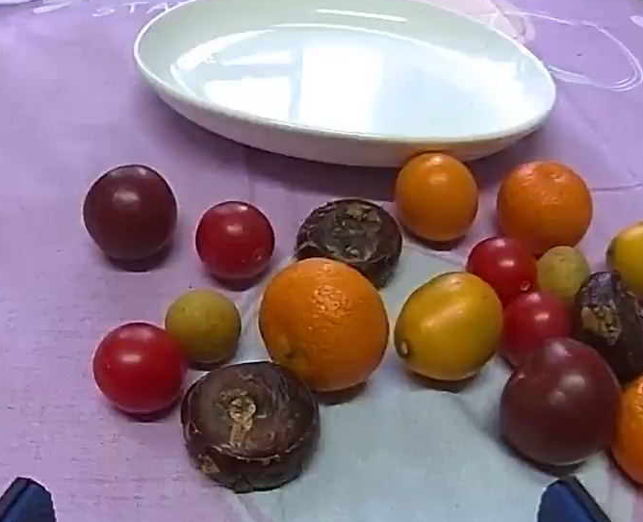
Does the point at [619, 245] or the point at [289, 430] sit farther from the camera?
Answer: point at [619, 245]
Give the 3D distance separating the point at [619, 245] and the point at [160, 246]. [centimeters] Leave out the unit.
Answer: 20.1
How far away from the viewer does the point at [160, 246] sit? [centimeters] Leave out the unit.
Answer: 23.6
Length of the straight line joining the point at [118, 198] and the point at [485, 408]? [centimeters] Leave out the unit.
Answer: 16.1
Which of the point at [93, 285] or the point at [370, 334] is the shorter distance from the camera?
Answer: point at [370, 334]
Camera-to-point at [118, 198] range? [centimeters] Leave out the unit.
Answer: 22.5
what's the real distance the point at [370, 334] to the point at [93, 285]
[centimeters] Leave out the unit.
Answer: 11.8
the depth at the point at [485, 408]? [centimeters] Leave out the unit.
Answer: 20.2
